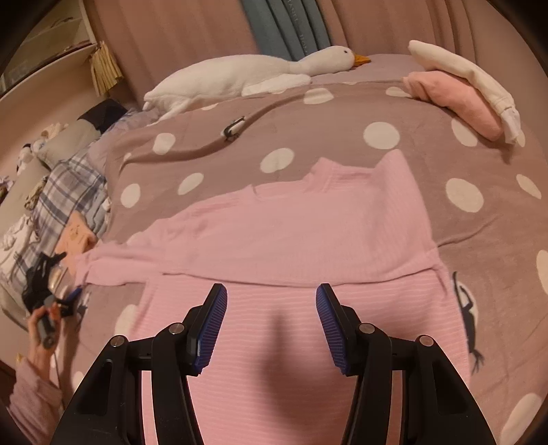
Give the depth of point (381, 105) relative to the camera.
13.0 inches

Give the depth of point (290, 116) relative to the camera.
15.4 inches

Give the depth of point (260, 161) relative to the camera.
15.7 inches

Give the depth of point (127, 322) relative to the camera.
9.4 inches

